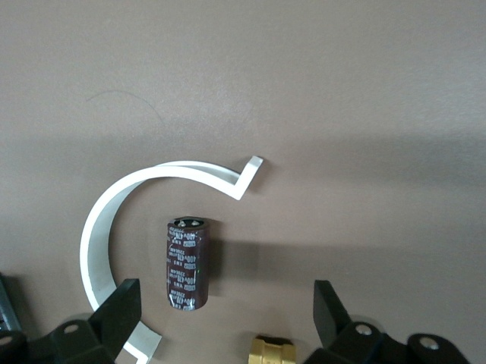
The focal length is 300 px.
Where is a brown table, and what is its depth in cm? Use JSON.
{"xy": [342, 99], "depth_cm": 18.9}
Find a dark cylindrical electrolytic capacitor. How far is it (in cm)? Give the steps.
Position in the image: (187, 262)
Opposite edges: (186, 310), (189, 217)
Size in the image = √((189 - 186)² + (310 - 217)²) = 93 px
Actual size ≈ 6.5 cm
Depth = focal length · actual size / size in the image = 300 · 6.5 / 93 = 21.0 cm
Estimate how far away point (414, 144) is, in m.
0.186
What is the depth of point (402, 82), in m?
0.181
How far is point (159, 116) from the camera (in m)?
0.213
